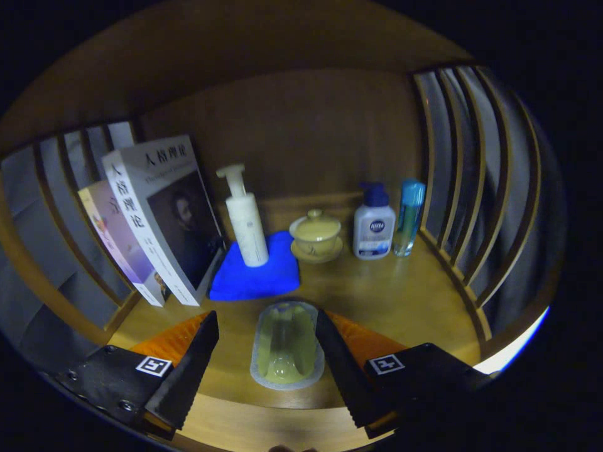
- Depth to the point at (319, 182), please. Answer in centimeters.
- That's 34.6 cm.
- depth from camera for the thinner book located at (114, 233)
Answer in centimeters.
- Around 17.9 cm.
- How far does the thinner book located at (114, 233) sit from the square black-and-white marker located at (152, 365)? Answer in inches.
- I'd say 8.9 in.
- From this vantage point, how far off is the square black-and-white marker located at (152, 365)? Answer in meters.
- 0.048 m from the camera.
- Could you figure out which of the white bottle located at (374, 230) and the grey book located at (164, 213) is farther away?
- The white bottle sits farther back.
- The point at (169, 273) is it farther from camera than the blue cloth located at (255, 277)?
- no
